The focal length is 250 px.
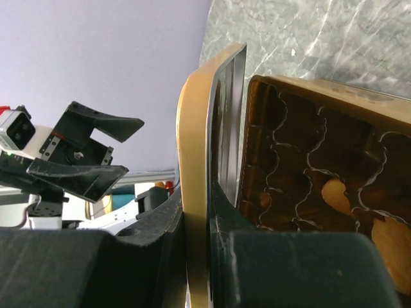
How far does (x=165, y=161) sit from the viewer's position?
993 mm

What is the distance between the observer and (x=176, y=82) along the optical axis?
721mm

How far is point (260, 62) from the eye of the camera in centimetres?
33.7

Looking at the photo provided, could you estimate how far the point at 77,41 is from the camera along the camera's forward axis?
22.39 inches

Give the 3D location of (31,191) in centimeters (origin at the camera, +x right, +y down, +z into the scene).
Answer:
(-30.3, 6.5, 42.3)

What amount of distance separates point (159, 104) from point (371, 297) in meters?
0.778

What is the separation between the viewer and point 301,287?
0.029 metres

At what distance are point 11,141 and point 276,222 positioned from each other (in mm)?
352

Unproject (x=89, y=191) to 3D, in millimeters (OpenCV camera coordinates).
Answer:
(-172, 55, 361)

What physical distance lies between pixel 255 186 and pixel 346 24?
166mm

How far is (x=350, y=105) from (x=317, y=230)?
0.093 m

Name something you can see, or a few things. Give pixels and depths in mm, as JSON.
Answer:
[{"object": "tin", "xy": [309, 147], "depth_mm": 192}, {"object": "cookies", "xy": [396, 238], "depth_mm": 130}]

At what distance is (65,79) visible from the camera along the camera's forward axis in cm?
62.6

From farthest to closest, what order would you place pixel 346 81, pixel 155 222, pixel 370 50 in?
pixel 346 81 → pixel 370 50 → pixel 155 222

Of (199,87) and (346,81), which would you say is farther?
(346,81)

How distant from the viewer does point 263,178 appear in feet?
0.828

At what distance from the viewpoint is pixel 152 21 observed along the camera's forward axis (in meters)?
0.576

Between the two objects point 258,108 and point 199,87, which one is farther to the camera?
point 258,108
